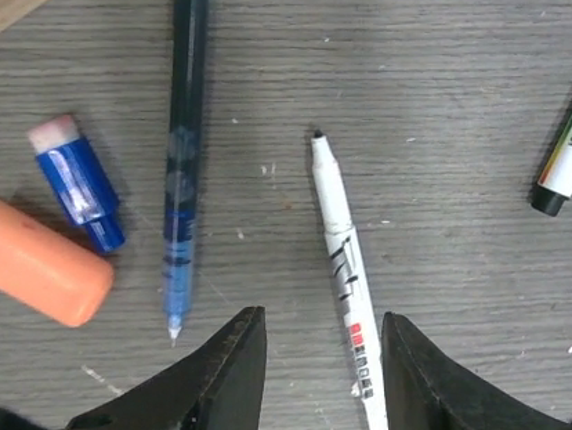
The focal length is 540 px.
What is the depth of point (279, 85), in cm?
16.0
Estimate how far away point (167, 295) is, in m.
0.171
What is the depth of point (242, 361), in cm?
11.1
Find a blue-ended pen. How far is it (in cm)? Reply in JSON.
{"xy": [195, 64], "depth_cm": 15.0}
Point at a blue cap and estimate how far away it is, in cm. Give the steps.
Pixel: (105, 234)
Edges: (99, 218), (112, 250)
Span in the image = √((112 - 99)² + (250 - 218)²) = 35 px
Actual span ≈ 1.0 cm
Distance from the camera = focal length × actual span / span in the image = 540 × 1.0 / 35 = 15.4 cm
